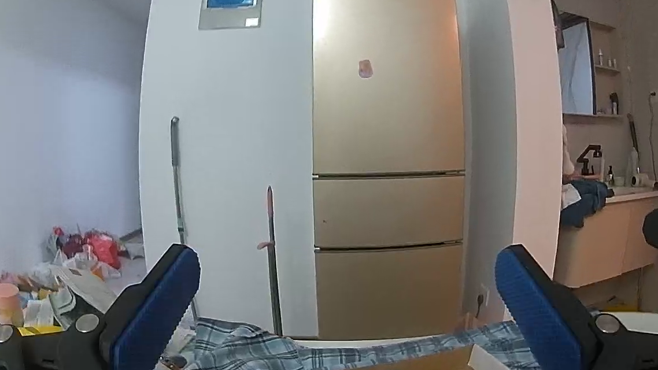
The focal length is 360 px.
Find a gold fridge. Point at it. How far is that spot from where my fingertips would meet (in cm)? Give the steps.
Where the fingertips would meet: pixel (347, 236), depth: about 13.1 cm
Gold fridge: pixel (388, 114), depth: about 117.3 cm
Forward = object depth - fingertip depth = 117.3 - 13.1 = 104.2 cm
Right of the fingertips: about 13.4 cm
Down from the fingertips: about -13.0 cm
Total distance = sqrt(forward^2 + right^2 + down^2) = sqrt(104.2^2 + 13.4^2 + (-13.0)^2) = 105.9 cm
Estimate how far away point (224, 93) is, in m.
1.644
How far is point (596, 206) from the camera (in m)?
1.230
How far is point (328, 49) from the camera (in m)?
1.164
